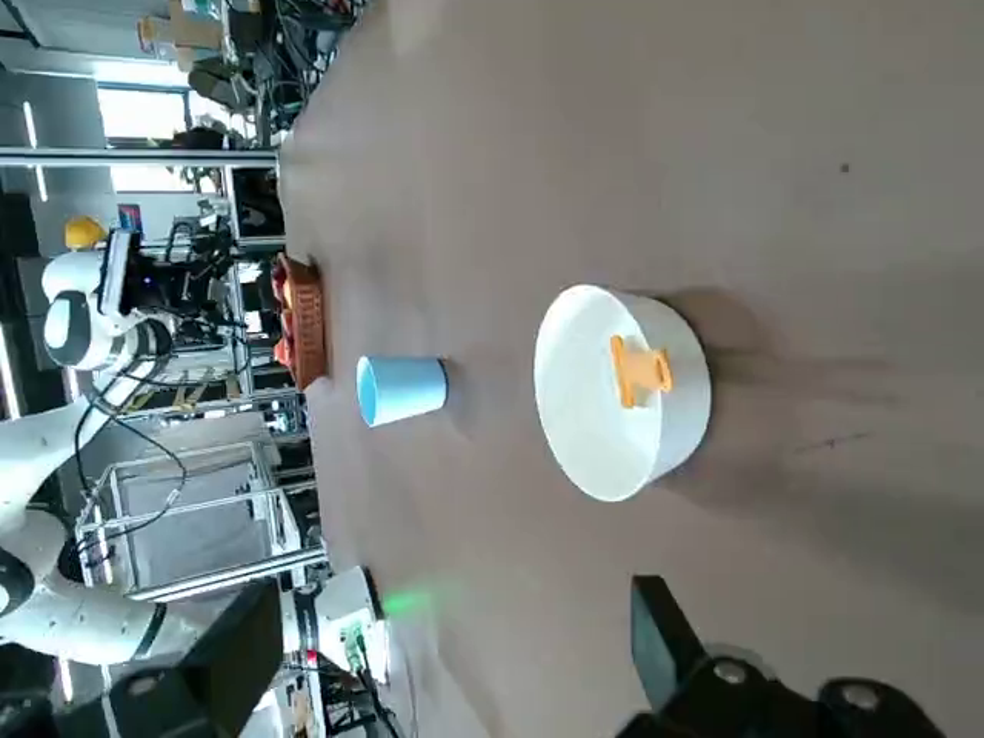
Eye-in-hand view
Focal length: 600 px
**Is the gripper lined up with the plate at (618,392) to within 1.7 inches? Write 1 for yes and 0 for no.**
0

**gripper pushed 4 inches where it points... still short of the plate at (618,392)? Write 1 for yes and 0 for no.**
1

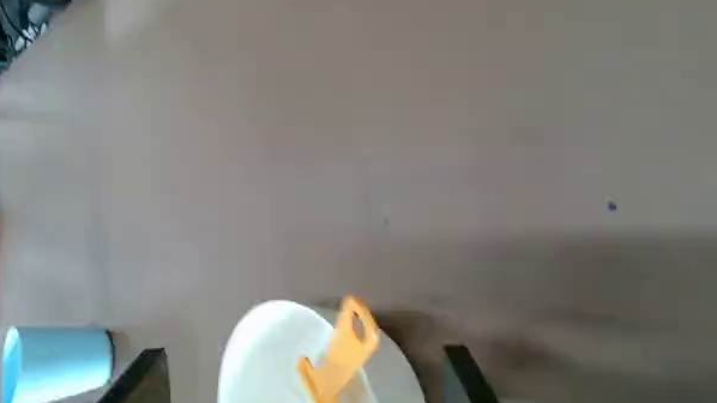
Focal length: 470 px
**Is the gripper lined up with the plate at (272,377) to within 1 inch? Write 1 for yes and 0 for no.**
0

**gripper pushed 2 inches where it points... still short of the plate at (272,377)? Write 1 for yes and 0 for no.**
1

